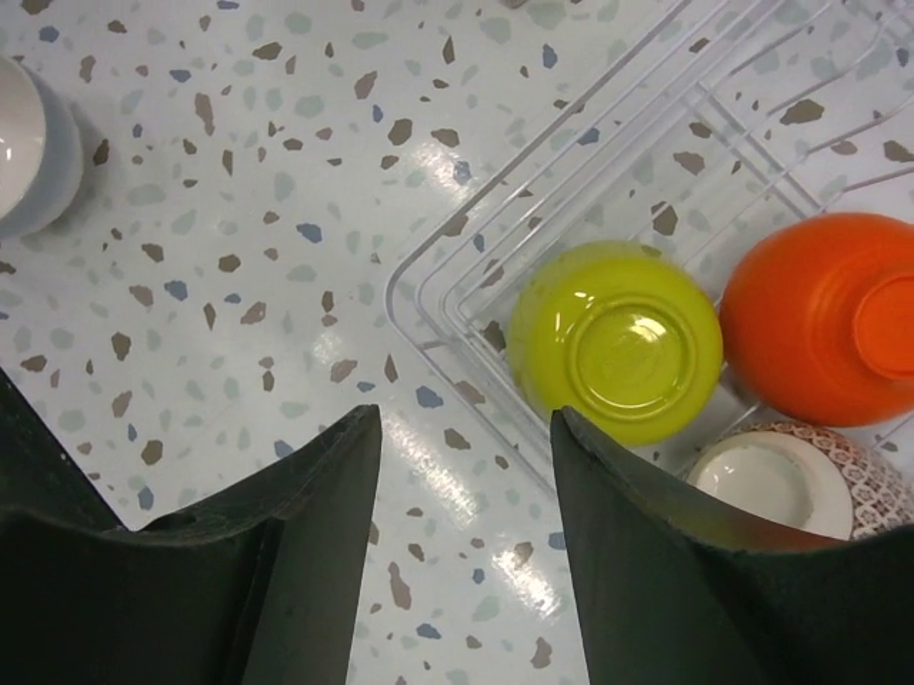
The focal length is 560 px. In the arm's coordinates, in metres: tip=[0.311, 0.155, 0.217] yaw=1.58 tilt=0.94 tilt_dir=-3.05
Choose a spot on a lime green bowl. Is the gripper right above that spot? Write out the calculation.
Lime green bowl: at (614, 334)
Where the gripper would land: (507, 400)
Error right in the picture ≈ 0.055 m
Error up in the picture ≈ 0.032 m
Picture right, in the arm's axes = (cos(yaw), sin(yaw)) = (cos(1.58), sin(1.58)) = (-0.009, 1.000)
Picture up, in the arm's axes = (-sin(yaw), cos(yaw)) = (-1.000, -0.009)
Move = error right × picture right + error up × picture up = 0.055 × (-0.009, 1.000) + 0.032 × (-1.000, -0.009) = (-0.032, 0.055) m
Target = tip + move = (0.311, 0.155) + (-0.032, 0.055) = (0.279, 0.210) m
Distance to move = √((-0.032)² + 0.055²) = 0.064 m
Lined up (within 0.02 m)? 0.064 ≥ 0.02, so no
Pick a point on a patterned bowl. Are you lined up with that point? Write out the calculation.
Patterned bowl: at (797, 474)
Where the gripper would land: (507, 400)
Error right in the picture ≈ 0.133 m
Error up in the picture ≈ -0.031 m
Picture right, in the arm's axes = (cos(yaw), sin(yaw)) = (cos(1.58), sin(1.58)) = (-0.009, 1.000)
Picture up, in the arm's axes = (-sin(yaw), cos(yaw)) = (-1.000, -0.009)
Move = error right × picture right + error up × picture up = 0.133 × (-0.009, 1.000) + (-0.031) × (-1.000, -0.009) = (0.030, 0.133) m
Target = tip + move = (0.311, 0.155) + (0.030, 0.133) = (0.341, 0.288) m
Distance to move = √(0.030² + 0.133²) = 0.136 m
Lined up (within 0.02 m)? 0.136 ≥ 0.02, so no
